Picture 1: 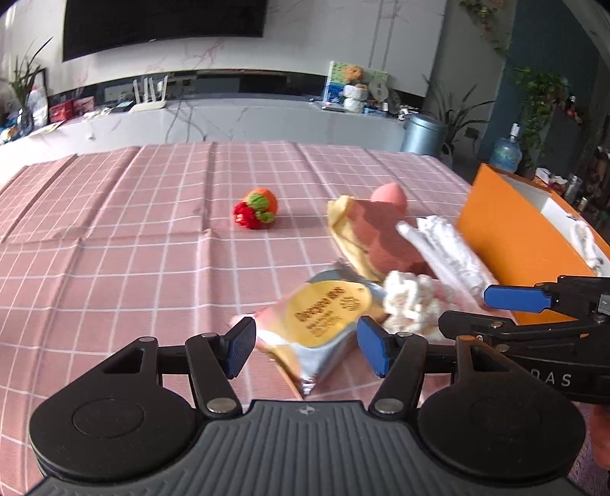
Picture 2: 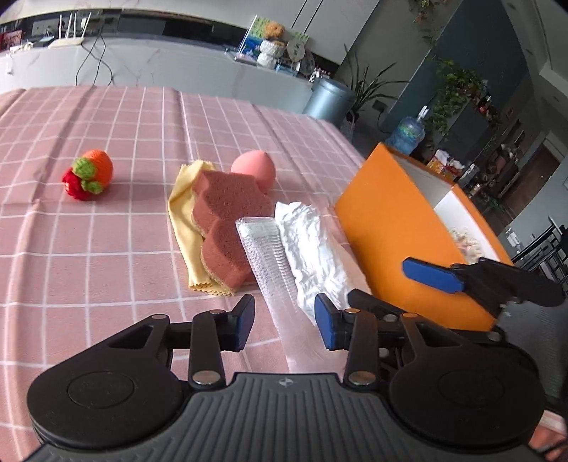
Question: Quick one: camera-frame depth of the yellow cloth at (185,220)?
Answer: 23.8 centimetres

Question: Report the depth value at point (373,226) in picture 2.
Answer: 30.1 centimetres

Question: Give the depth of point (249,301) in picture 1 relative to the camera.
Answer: 25.5 centimetres

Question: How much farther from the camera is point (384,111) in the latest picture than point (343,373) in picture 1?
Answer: 194.7 centimetres

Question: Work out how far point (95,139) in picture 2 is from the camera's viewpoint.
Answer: 26.4 centimetres

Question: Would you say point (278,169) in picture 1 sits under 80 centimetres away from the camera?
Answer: Yes

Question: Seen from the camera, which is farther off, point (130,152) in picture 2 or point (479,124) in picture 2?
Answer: Point (479,124) in picture 2

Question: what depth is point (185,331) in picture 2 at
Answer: 8.8 centimetres

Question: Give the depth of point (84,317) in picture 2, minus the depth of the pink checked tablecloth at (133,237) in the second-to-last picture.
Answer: -14.9 centimetres

